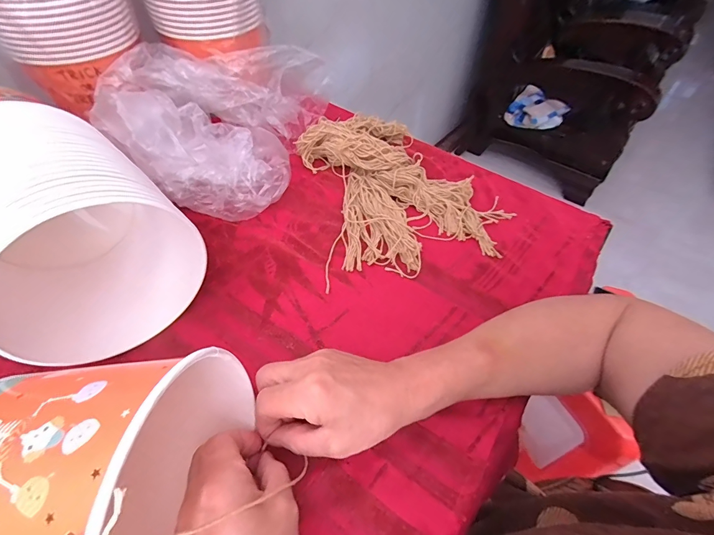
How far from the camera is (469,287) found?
0.404 m

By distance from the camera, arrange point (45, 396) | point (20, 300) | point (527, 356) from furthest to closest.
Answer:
point (20, 300) → point (527, 356) → point (45, 396)

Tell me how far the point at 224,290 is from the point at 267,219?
0.389 ft

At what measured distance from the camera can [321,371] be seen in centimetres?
25.8

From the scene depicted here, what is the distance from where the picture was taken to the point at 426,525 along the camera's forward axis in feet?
0.865

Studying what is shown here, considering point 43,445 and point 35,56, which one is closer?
point 43,445

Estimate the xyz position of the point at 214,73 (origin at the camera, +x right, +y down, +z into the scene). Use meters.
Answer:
(-0.202, -0.275, 0.496)

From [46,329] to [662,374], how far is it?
0.524 meters

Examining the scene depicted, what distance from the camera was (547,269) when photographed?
1.366 ft

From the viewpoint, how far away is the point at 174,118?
1.352 ft

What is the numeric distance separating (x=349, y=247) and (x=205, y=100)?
0.296 meters

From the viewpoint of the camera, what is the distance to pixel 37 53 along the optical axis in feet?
1.430

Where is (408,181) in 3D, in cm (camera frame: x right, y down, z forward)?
(7.0, -11.6, 47.3)

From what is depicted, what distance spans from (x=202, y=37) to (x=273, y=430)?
1.807ft

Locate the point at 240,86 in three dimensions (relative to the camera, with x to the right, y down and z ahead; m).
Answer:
(-0.164, -0.254, 0.491)

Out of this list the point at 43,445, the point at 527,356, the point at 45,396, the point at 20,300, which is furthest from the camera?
the point at 20,300

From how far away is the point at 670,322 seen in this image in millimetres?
272

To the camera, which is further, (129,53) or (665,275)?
(665,275)

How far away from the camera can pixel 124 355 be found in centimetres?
33.6

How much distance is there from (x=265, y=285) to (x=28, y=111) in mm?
280

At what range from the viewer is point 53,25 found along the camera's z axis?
0.423 meters

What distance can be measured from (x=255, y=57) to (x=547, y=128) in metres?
1.553

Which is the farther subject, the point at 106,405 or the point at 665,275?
the point at 665,275
